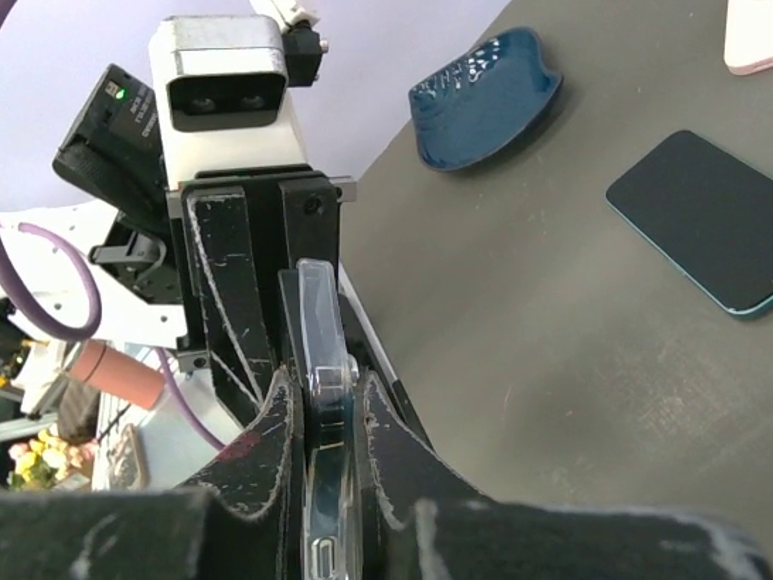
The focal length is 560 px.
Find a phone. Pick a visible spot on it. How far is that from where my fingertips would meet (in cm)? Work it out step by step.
Where the fingertips would meet: at (337, 382), depth ≈ 14.9 cm
Phone: at (724, 221), depth ≈ 33.5 cm
Ahead = object depth - fingertip depth = 33.5 - 14.9 = 18.6 cm
Right of the fingertips ≈ 23.2 cm
Down from the fingertips ≈ -7.3 cm
Total distance = √(ahead² + right² + down²) = √(18.6² + 23.2² + (-7.3)²) = 30.6 cm
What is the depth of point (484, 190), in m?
0.52
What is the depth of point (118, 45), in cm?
60.0
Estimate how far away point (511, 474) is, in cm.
37.6
